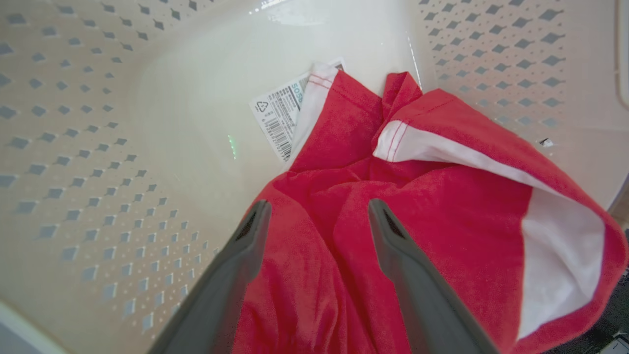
- Tell me how far into the scene point (x=565, y=135) sits, measured from the camera. (in cm) Roughly is fine.
- It's about 14 centimetres away.
- From the camera's point of view, which is nearer: point (x=569, y=67) or point (x=504, y=45)?
- Point (x=569, y=67) is closer to the camera.
- Camera distance of point (x=545, y=47)? (in cm) Roughly is fine.
- It's 13 centimetres away.
- For this image, determine the depth of point (x=543, y=44). (in cm) Roughly is fine.
- 13 centimetres, roughly.
- Would you say point (x=530, y=30) is behind point (x=53, y=57), depth-wise, from the camera's view? Yes or no?
- yes
